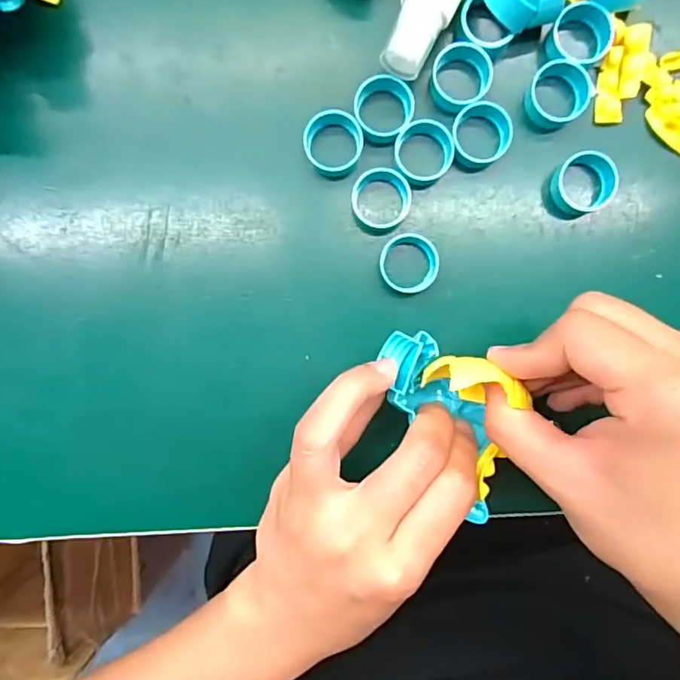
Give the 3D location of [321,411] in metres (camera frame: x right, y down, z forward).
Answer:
(-0.007, 0.026, 0.193)

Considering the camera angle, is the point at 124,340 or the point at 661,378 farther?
the point at 124,340

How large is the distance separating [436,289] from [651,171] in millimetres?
110

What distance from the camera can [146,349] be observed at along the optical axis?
0.807ft

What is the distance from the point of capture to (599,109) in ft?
0.771

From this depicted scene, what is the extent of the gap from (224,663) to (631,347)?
0.734 ft

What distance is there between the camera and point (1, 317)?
24.8 cm

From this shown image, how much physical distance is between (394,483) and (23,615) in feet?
2.923

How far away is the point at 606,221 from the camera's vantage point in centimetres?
23.9

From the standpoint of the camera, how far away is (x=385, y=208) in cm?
24.2

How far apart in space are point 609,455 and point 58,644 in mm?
675

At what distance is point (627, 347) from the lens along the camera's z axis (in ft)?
0.536

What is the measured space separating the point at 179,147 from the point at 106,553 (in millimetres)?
610

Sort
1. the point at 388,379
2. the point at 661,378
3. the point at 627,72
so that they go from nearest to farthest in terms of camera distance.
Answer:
1. the point at 661,378
2. the point at 388,379
3. the point at 627,72

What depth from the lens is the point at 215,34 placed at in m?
0.241

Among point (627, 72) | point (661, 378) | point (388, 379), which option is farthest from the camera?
point (627, 72)

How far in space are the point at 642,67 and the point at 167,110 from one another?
0.209 m

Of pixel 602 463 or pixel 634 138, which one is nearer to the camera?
pixel 602 463

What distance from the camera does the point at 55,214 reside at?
9.49 inches

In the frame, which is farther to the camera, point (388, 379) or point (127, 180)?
point (127, 180)

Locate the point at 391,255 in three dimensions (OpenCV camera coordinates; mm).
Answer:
(24, -39, 243)

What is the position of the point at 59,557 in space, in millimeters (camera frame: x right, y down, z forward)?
(-331, 258, 618)

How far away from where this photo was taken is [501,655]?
329 mm
